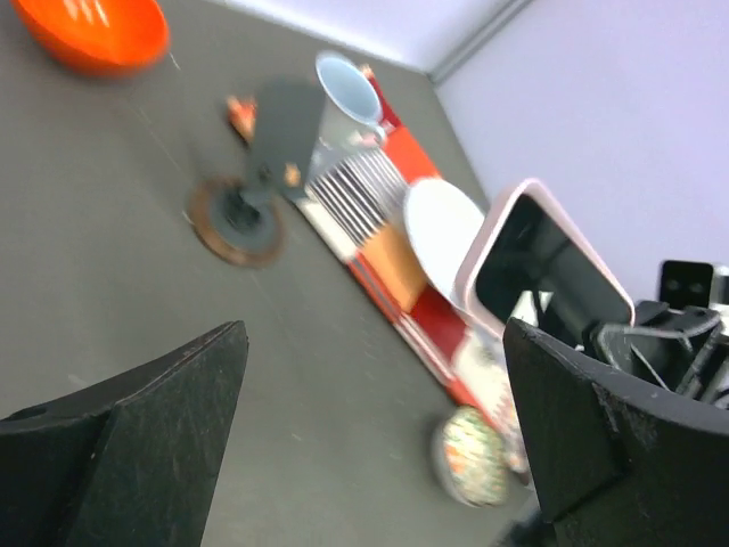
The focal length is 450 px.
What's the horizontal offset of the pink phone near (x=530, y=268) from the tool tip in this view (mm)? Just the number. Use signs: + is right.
84
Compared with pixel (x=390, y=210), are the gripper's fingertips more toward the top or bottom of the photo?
bottom
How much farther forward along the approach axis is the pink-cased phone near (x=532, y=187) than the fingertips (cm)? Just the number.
10.0
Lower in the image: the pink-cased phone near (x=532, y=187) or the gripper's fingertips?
the gripper's fingertips
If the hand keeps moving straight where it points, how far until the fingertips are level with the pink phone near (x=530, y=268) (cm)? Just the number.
7.5
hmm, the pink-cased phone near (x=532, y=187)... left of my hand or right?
right
